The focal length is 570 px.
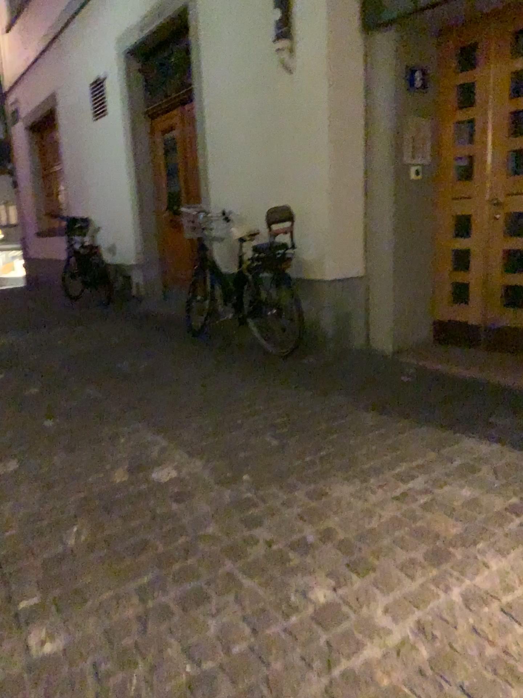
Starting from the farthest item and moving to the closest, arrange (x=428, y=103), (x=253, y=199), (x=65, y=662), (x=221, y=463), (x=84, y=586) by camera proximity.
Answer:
(x=253, y=199)
(x=428, y=103)
(x=221, y=463)
(x=84, y=586)
(x=65, y=662)

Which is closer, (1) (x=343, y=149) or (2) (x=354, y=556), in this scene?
(2) (x=354, y=556)

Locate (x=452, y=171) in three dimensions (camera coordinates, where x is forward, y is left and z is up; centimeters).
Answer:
(396, -132, 117)

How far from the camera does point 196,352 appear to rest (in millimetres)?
4371

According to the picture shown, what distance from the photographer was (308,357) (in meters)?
4.04

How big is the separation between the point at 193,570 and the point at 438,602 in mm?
765

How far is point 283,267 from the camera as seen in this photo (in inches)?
169

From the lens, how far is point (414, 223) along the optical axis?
4.07m

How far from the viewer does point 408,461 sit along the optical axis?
99.2 inches

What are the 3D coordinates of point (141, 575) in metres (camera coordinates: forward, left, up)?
(1.86, 0.38, -0.76)

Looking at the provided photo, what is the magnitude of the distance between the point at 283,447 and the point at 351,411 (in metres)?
0.55

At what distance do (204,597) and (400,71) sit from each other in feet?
11.2

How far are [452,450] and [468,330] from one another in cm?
165

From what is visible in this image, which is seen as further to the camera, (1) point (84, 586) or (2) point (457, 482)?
(2) point (457, 482)

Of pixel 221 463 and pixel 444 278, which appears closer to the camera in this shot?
pixel 221 463

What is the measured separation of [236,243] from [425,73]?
71.2 inches

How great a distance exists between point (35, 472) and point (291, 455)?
1.17 metres

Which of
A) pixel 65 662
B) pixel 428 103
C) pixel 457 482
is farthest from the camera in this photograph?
pixel 428 103

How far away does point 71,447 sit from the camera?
2.84m

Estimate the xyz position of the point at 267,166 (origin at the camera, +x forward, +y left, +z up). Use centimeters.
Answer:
(444, -5, 135)

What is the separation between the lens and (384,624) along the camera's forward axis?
159cm

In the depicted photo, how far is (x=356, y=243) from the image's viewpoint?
4020 mm

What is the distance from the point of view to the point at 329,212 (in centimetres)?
400
